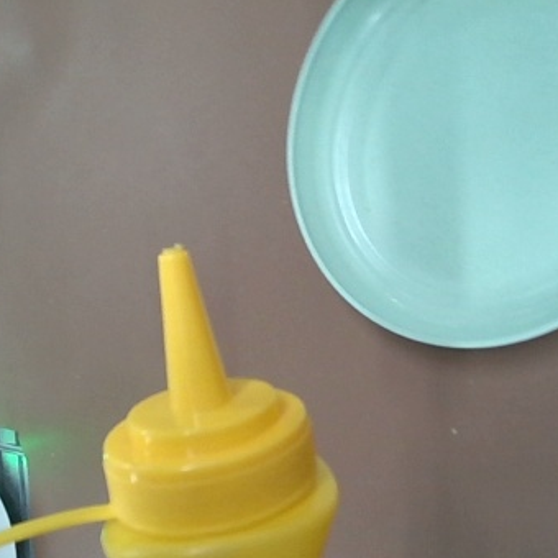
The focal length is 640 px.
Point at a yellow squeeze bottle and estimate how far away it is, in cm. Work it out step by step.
Location: (220, 486)
Endpoints: (105, 473), (328, 528)
Size in the image = √((328 − 105)² + (528 − 473)²) = 230 px
Actual size ≈ 4.0 cm
Distance from the camera = focal length × actual size / size in the image = 640 × 4.0 / 230 = 11.1 cm
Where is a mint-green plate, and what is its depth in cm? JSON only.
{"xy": [501, 127], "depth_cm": 30.0}
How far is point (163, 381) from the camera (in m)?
0.468
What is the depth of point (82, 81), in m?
0.491
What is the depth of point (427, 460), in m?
0.344
